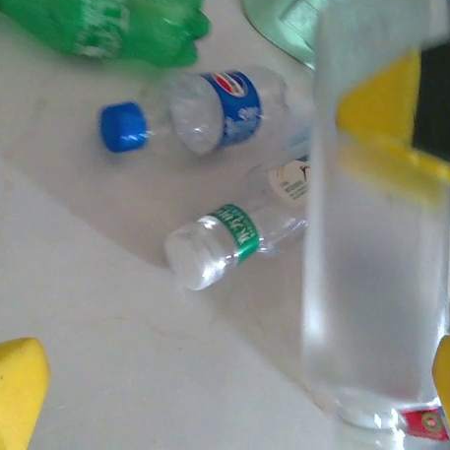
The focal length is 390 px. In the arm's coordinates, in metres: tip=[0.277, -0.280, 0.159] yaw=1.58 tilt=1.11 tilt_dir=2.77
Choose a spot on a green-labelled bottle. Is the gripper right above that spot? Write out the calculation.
Green-labelled bottle: at (150, 21)
Going straight down, the gripper lands at: (69, 400)
Offset right in the image ≈ -0.011 m, after correcting for the viewing angle (in raw pixels, the point is right of the landing spot)
Offset up in the image ≈ 0.228 m
Image right, in the arm's axes = (cos(yaw), sin(yaw)) = (cos(1.58), sin(1.58)) = (-0.009, 1.000)
Image up, in the arm's axes = (-sin(yaw), cos(yaw)) = (-1.000, -0.009)
Move = offset right × image right + offset up × image up = -0.011 × (-0.009, 1.000) + 0.228 × (-1.000, -0.009) = (-0.228, -0.013) m
Goal = tip + move = (0.277, -0.280) + (-0.228, -0.013) = (0.049, -0.293) m
Distance to move = √((-0.228)² + (-0.013)²) = 0.228 m
Lined up (within 0.02 m)? 0.228 ≥ 0.02, so no
